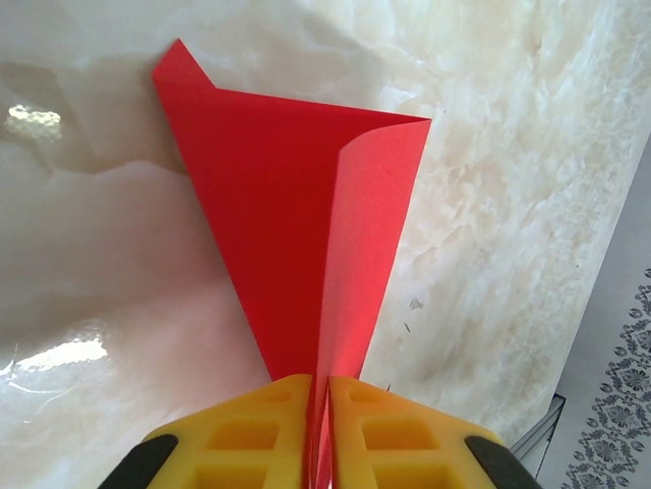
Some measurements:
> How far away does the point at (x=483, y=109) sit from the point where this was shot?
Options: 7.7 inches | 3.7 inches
7.7 inches
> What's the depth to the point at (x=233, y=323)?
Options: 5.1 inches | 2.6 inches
5.1 inches
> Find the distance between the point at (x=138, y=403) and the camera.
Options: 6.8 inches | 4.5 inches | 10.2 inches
4.5 inches
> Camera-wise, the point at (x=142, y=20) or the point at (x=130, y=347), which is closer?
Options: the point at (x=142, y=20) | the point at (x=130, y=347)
the point at (x=142, y=20)
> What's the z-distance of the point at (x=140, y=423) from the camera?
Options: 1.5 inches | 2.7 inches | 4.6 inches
4.6 inches
